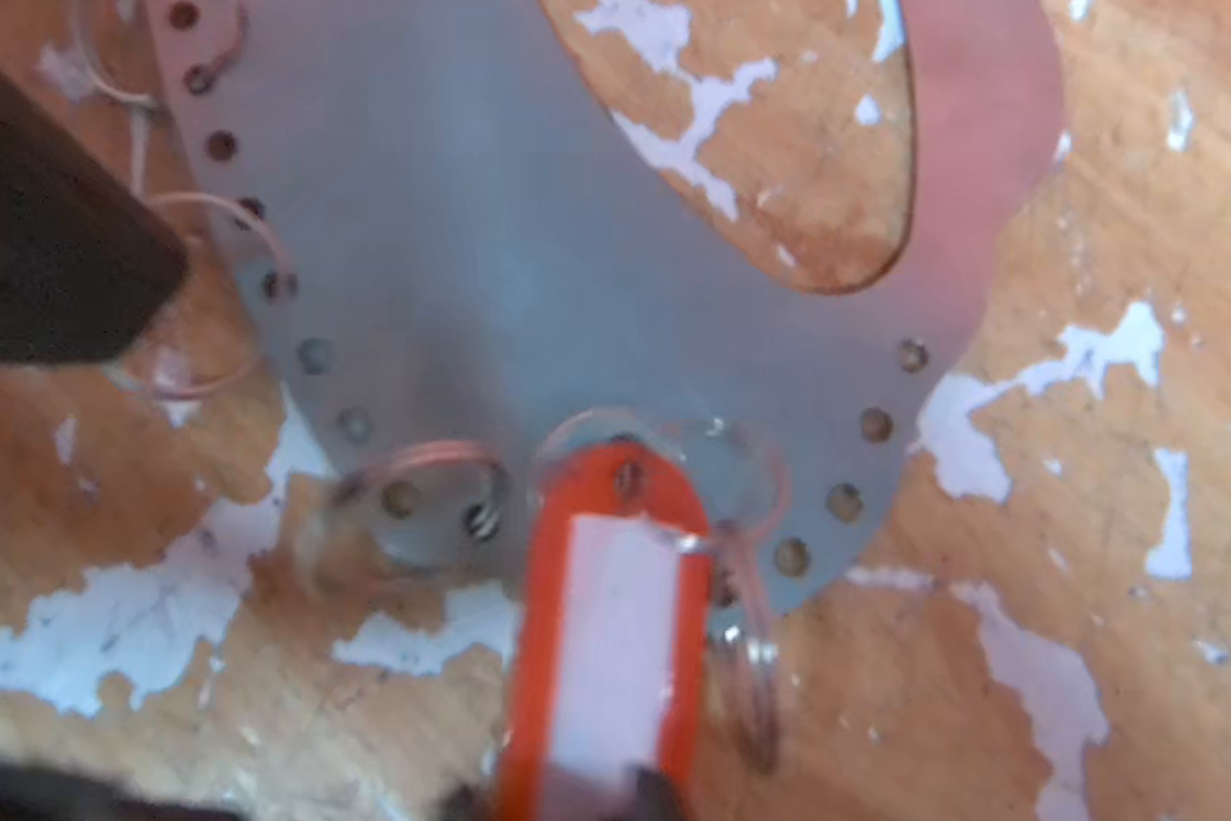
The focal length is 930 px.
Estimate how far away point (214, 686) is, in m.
0.11
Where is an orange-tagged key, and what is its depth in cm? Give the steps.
Pixel: (605, 681)
Edge pixels: (509, 690), (697, 716)
Apparent size = √((697 − 509)² + (716 − 690)²) = 190 px
Physical size ≈ 2.0 cm
Distance from the camera = focal length × physical size / apparent size = 930 × 2.0 / 190 = 9.8 cm
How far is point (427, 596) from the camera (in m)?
0.11
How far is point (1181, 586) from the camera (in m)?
0.11
